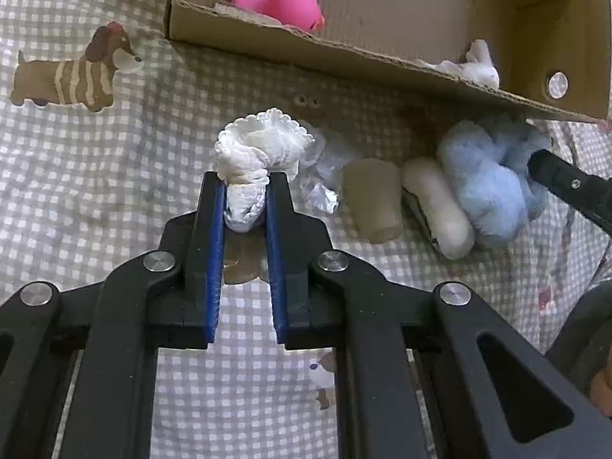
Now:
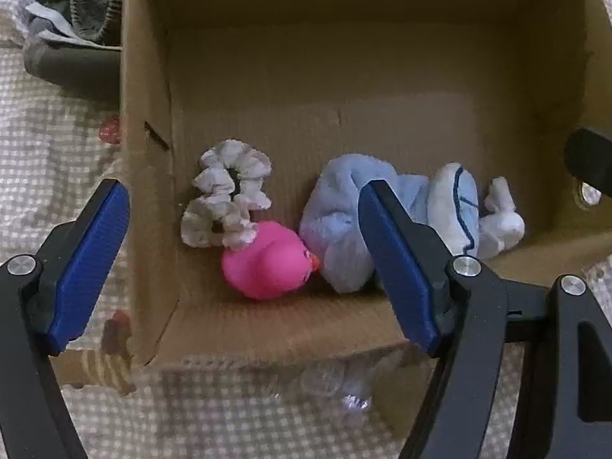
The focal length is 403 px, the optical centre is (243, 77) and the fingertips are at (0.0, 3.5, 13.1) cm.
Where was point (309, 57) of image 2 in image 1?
out of view
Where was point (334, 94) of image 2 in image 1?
out of view
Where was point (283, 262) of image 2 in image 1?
[297, 4]
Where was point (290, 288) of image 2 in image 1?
[299, 24]
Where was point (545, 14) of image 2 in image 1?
out of view
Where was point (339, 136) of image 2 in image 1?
out of view
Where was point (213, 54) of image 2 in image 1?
out of view
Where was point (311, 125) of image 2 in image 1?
out of view
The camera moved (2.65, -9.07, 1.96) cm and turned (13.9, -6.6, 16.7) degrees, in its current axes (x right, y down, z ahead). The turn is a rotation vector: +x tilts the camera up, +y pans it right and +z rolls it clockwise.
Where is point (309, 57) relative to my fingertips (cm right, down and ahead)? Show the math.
Match in image 1: out of view, so can't triangulate
Depth by eye ≈ 26.0 cm
Right of the camera = (x - centre x) * depth / focal length = (309 - 243) * 26.0 / 403 = 4.3 cm
Down from the camera = (y - centre y) * depth / focal length = (57 - 77) * 26.0 / 403 = -1.3 cm
Offset = (right, down, depth) - fingertips = (4.3, -1.3, 26.0) - (0.0, 3.5, 13.1) = (4.3, -4.8, 12.9) cm
Between the fingers? no
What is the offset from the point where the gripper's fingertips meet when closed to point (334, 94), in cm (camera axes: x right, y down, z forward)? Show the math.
Match in image 1: out of view, so can't triangulate
Depth by eye ≈ 25.2 cm
Right of the camera = (x - centre x) * depth / focal length = (334 - 243) * 25.2 / 403 = 5.7 cm
Down from the camera = (y - centre y) * depth / focal length = (94 - 77) * 25.2 / 403 = 1.1 cm
Offset = (right, down, depth) - fingertips = (5.7, 1.1, 25.2) - (0.0, 3.5, 13.1) = (5.7, -2.4, 12.1) cm
Between the fingers? no
